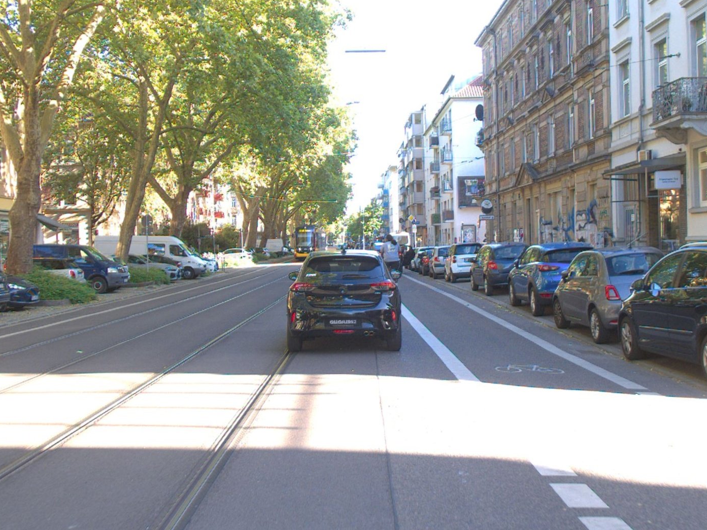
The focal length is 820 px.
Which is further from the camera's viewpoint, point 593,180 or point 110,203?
point 110,203

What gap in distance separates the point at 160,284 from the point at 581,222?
64.6 feet

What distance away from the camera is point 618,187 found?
3122 centimetres

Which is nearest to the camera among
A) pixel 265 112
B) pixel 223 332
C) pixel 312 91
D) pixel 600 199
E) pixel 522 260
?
pixel 223 332

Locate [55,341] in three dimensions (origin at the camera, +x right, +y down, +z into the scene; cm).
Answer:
(-539, 130, 1489)

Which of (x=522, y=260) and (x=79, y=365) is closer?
(x=79, y=365)

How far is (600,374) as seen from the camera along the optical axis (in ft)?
33.9

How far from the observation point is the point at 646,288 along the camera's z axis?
37.2ft

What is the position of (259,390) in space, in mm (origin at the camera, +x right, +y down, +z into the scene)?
(-1030, 1308, 9004)

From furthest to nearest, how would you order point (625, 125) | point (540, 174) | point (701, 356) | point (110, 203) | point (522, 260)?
point (110, 203) > point (540, 174) > point (625, 125) > point (522, 260) > point (701, 356)

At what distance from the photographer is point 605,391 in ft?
29.3

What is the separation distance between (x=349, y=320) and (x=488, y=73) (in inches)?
1933

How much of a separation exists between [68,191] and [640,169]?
50.1m

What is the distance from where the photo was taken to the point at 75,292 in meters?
27.5

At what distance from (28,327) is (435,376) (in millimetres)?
12591

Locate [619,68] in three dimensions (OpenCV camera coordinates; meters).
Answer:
(9.97, -7.03, 30.44)

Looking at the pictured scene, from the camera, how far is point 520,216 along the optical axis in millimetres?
48518

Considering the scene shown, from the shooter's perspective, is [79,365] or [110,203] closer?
[79,365]

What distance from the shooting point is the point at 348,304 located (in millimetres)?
11316

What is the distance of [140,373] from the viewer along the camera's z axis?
34.2ft

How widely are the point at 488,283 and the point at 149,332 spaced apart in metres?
11.9

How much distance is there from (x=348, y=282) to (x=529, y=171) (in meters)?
34.6

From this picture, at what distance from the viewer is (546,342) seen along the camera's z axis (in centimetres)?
1383
